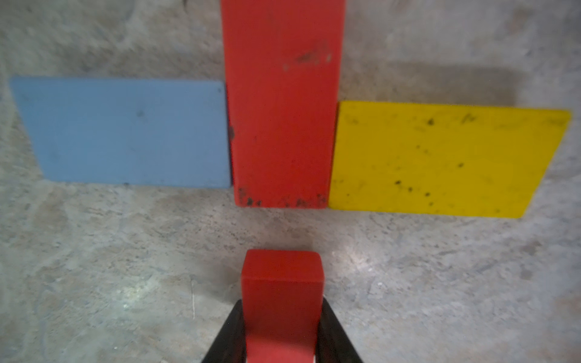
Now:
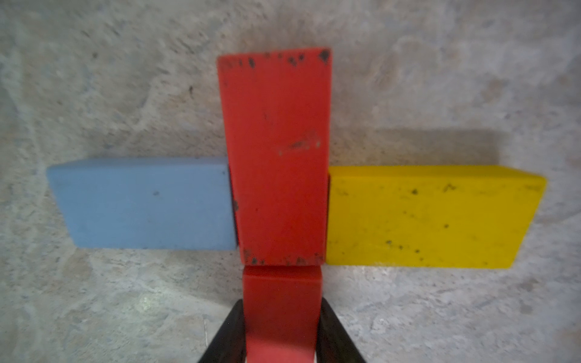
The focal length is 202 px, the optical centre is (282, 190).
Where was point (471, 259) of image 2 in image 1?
[481, 207]
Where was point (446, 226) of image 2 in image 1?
[460, 165]
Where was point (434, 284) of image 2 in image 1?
[436, 245]
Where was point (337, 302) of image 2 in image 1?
[335, 264]
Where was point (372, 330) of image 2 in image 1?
[369, 295]
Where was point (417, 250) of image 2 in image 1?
[427, 194]
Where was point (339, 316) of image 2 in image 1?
[336, 278]
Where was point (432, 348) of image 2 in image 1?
[429, 315]
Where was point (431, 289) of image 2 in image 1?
[433, 250]
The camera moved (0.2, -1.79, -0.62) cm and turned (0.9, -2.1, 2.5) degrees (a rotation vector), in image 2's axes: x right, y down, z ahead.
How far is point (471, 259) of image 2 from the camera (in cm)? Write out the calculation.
In image 1: (481, 207)
Lens distortion: small
Without the rotation = (481, 207) rotated by (-0.9, 2.1, -2.5) degrees = (497, 202)
Parallax in y = 202 − 259 = -57 px
Pixels from centre = 202 − 190 = 12 px
Depth = (focal length × move down − pixels from centre × move ahead) ÷ parallax = (202 × (-1.79) − 12 × (-0.62)) ÷ (-57) = (-361.58 − (-7.44)) ÷ (-57) = -354.14 ÷ (-57) = 6.2 cm
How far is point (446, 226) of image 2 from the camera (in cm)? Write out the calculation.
In image 1: (460, 165)
Lens distortion: small
Without the rotation = (460, 165) rotated by (-0.9, 2.1, -2.5) degrees = (472, 159)
Parallax in y = 159 − 226 = -67 px
Pixels from centre = 159 − 190 = -31 px
Depth = (focal length × move down − pixels from centre × move ahead) ÷ parallax = (202 × (-1.79) − (-31) × (-0.62)) ÷ (-67) = (-361.58 − 19.22) ÷ (-67) = -380.8 ÷ (-67) = 5.7 cm
